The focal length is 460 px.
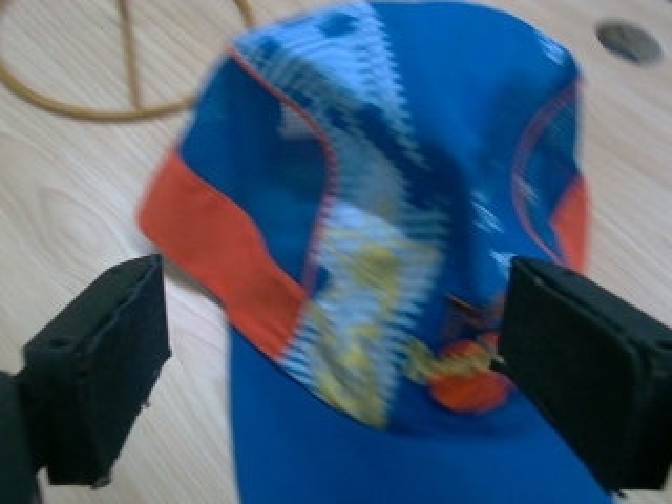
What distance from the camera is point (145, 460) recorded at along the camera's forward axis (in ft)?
0.54

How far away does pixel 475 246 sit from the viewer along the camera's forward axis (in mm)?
123

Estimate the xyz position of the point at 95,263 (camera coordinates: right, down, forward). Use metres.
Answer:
(-0.108, 0.005, 0.196)

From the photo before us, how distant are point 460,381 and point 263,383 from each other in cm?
7.5

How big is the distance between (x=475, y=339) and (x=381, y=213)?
4.6 centimetres

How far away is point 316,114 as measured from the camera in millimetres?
141

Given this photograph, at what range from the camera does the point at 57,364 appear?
5.9 centimetres

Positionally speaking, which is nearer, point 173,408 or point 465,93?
point 465,93

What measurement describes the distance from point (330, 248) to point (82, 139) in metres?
0.16

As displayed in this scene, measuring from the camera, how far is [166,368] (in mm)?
180

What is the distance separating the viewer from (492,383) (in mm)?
135

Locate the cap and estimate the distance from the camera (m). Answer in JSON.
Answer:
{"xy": [393, 211], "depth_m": 0.139}

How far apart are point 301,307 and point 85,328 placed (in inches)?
4.01

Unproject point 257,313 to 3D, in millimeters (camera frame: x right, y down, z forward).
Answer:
(-31, 24, 177)

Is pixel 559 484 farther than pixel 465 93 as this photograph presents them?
Yes

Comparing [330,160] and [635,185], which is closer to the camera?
[330,160]

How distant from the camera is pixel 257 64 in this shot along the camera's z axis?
0.15m

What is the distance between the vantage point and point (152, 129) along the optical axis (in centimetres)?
23.7
